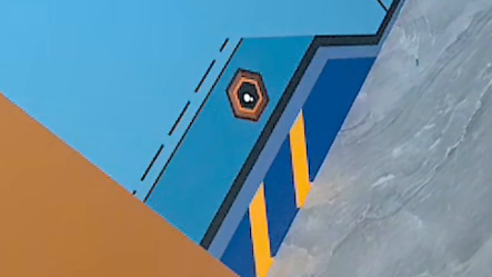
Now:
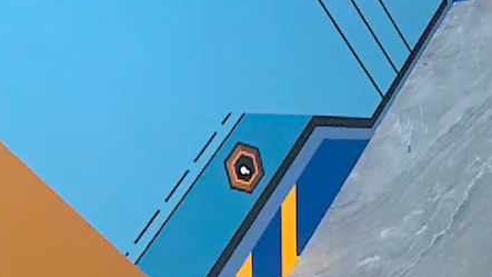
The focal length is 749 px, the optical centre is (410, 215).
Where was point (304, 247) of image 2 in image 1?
[317, 173]
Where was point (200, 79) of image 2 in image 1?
[193, 5]
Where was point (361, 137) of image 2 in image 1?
[367, 54]
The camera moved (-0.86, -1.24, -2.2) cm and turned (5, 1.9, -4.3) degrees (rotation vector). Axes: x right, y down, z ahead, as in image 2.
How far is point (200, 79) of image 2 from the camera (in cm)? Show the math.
In image 1: (193, 5)
Lens distortion: small, but non-square pixels can throw off triangulation
Estimated depth ~ 68.7 cm
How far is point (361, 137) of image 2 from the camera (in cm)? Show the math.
In image 1: (367, 54)
Lens distortion: small, but non-square pixels can throw off triangulation
Estimated depth ~ 84.4 cm
